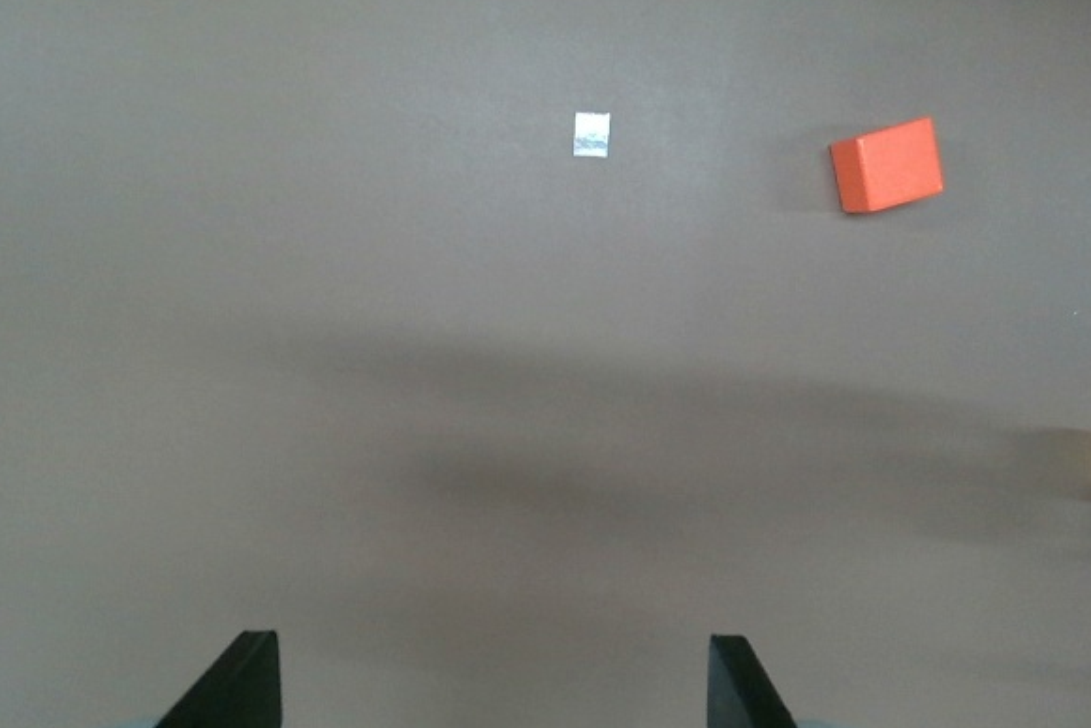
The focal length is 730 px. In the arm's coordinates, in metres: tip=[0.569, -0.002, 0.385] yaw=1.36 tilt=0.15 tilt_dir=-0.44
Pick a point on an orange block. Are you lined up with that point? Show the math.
Orange block: at (888, 168)
Spot straight below the gripper: (545, 338)
Error right in the picture ≈ 0.223 m
Error up in the picture ≈ 0.117 m
Picture right, in the arm's axes = (cos(yaw), sin(yaw)) = (cos(1.36), sin(1.36)) = (0.209, 0.978)
Picture up, in the arm's axes = (-sin(yaw), cos(yaw)) = (-0.978, 0.209)
Move = error right · picture right + error up · picture up = 0.223 · (0.209, 0.978) + 0.117 · (-0.978, 0.209) = (-0.068, 0.243) m
Goal = tip + move = (0.569, -0.002) + (-0.068, 0.243) = (0.501, 0.241) m
Distance to move = √((-0.068)² + 0.243²) = 0.252 m
Lined up (within 0.02 m)? 0.252 ≥ 0.02, so no
